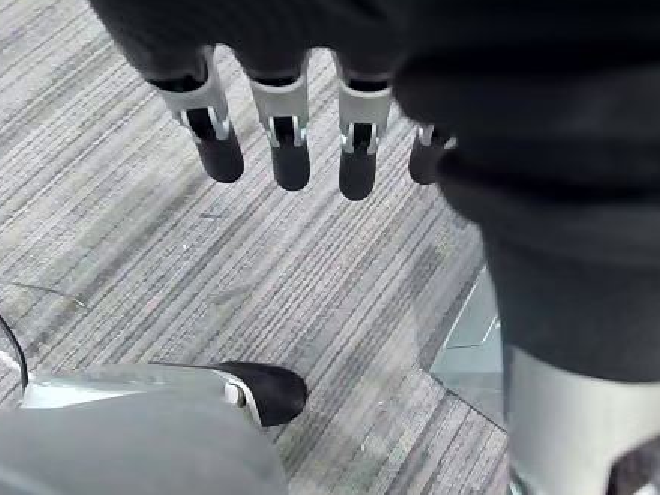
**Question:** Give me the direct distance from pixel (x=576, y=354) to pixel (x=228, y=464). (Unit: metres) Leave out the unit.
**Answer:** 0.163

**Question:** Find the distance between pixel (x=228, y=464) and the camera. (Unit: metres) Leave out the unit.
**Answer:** 0.187

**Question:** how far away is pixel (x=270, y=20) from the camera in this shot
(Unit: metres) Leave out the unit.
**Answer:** 0.067

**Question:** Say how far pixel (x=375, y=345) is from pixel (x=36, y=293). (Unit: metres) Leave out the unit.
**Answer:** 0.370

